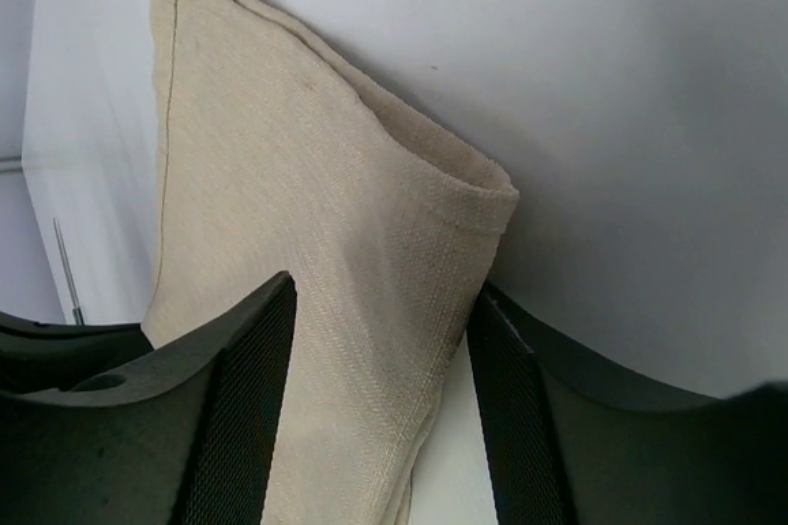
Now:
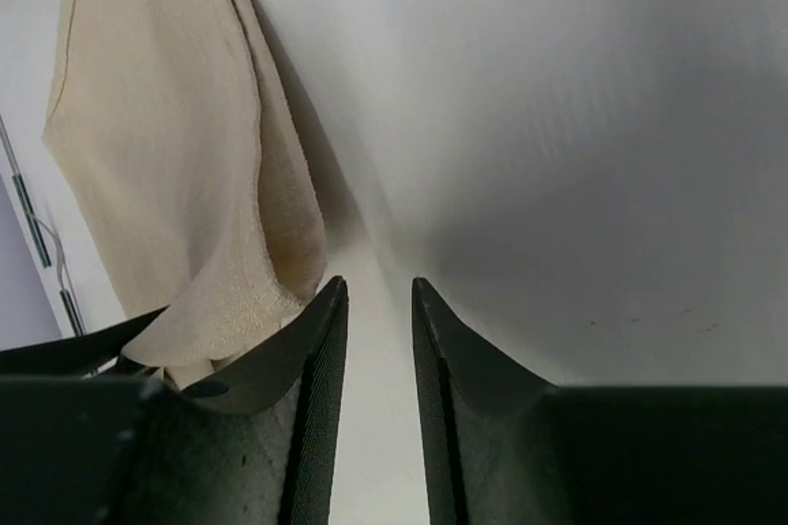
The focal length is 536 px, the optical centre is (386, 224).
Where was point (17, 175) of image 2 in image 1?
[76, 308]
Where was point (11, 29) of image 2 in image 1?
[82, 184]
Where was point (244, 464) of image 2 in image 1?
on the gripper
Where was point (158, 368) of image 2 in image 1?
hidden
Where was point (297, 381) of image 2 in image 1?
on the gripper
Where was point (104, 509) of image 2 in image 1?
on the gripper
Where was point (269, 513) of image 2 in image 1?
on the gripper
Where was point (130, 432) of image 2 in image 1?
on the gripper
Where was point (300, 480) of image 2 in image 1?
on the gripper
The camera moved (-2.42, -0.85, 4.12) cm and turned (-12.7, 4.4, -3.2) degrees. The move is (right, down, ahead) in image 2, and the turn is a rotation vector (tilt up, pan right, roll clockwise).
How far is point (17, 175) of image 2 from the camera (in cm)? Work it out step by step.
In image 1: (76, 308)
Lens distortion: small
With the camera's turn undone = (76, 308) rotated by (12.7, -4.4, 3.2) degrees = (20, 170)
Disparity in y = 170 - 175 = -5 px, too small to triangulate
Depth ≈ 61.3 cm
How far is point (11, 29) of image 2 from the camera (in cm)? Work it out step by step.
In image 1: (82, 184)
Lens distortion: small
With the camera's turn undone = (82, 184) rotated by (12.7, -4.4, 3.2) degrees = (15, 35)
Disparity in y = 35 - 29 = 6 px, too small to triangulate
Depth ≈ 43.4 cm
